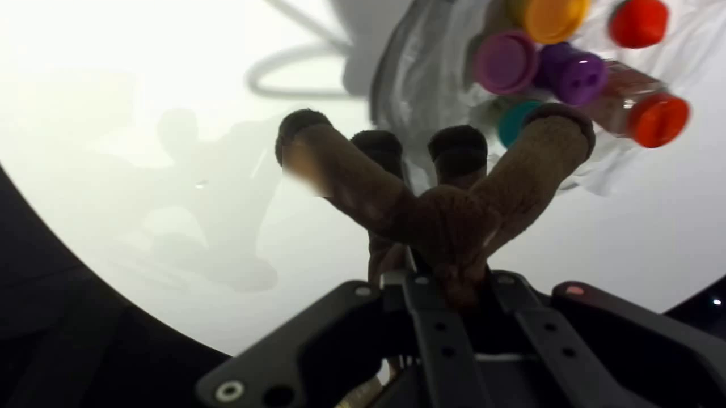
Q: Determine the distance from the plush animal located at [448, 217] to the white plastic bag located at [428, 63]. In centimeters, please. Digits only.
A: 25.8
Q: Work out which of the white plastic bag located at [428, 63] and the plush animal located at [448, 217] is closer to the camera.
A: plush animal
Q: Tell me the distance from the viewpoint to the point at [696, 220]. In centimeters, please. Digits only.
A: 54.9
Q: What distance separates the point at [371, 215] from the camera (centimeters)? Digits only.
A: 13.5
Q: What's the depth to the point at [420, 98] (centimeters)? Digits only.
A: 37.4
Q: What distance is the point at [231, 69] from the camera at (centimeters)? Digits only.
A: 37.5
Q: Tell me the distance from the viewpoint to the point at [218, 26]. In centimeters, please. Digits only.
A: 35.3
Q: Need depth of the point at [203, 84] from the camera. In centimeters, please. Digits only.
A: 38.0
